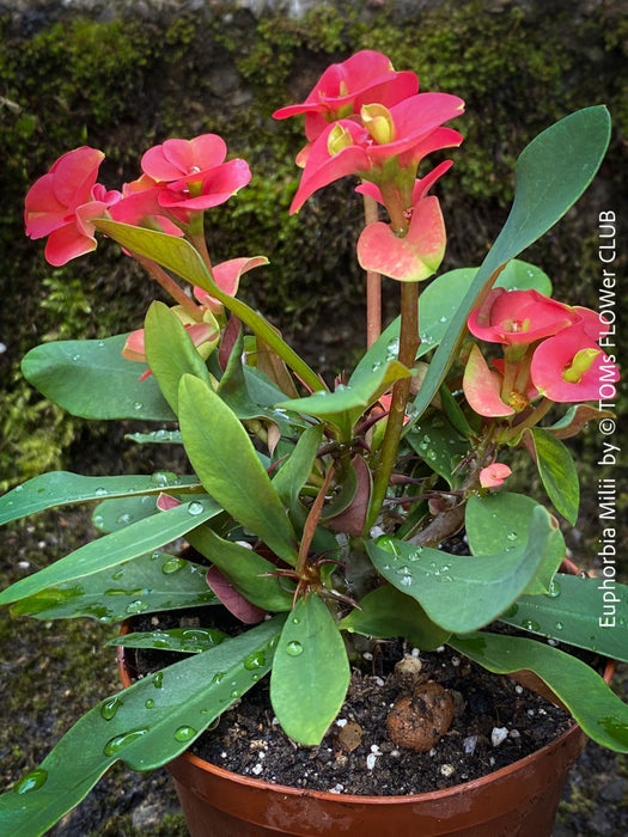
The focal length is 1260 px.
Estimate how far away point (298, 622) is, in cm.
30.3
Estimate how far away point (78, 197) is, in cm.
29.7
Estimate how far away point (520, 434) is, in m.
0.315
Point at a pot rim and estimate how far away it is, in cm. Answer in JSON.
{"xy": [360, 798], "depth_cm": 28.9}
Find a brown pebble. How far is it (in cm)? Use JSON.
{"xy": [420, 718], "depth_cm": 31.8}
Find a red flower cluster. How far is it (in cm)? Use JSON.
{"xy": [379, 156], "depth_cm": 26.4}
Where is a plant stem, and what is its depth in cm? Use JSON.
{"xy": [396, 397], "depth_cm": 30.1}
